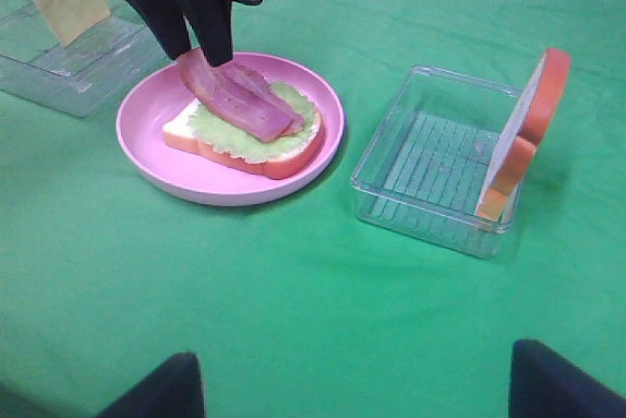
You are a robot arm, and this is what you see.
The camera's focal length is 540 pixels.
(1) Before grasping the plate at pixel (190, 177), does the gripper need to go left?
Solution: Yes
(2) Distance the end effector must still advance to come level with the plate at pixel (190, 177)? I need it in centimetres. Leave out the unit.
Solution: 37.9
